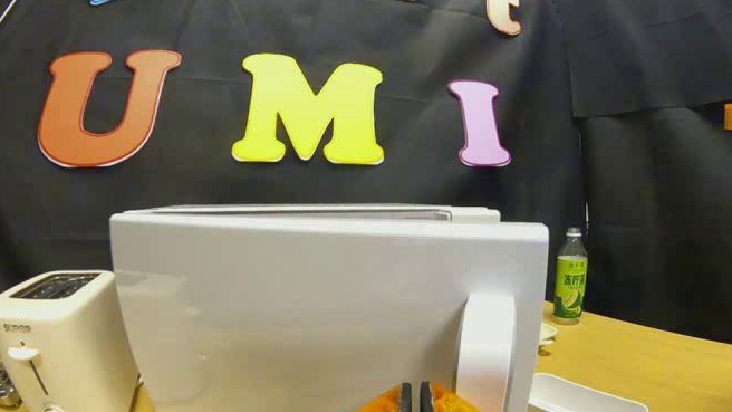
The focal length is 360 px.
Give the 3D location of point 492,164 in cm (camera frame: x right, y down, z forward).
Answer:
(33.3, -12.9, 90.0)

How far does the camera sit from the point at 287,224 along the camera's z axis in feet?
0.560

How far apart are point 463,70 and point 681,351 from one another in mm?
912

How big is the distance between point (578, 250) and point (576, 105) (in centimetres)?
73.8

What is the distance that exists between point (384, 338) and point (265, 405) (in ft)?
0.354

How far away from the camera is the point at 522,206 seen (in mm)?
925

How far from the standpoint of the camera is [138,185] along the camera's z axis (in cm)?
59.2

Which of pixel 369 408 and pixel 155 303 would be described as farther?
pixel 155 303

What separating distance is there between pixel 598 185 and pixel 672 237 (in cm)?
30.6

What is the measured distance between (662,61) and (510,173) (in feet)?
2.191

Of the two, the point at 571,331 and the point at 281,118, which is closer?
the point at 571,331

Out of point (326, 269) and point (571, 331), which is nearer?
point (326, 269)

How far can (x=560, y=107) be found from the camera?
1.013 meters

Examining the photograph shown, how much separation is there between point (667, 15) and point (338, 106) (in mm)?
1099

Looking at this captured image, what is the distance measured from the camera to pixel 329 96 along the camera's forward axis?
775 mm

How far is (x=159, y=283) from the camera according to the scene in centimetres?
20.6

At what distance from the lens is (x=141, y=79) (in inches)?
23.46

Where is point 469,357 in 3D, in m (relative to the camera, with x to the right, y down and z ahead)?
(0.037, 0.065, 0.119)

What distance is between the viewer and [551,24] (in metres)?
1.038

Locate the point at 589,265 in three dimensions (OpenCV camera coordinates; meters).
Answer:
(0.706, 0.206, 0.957)

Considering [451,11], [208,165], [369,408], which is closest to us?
[369,408]

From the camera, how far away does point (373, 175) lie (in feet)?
2.606

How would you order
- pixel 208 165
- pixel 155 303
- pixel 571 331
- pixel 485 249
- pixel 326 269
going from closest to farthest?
pixel 485 249 → pixel 326 269 → pixel 155 303 → pixel 571 331 → pixel 208 165
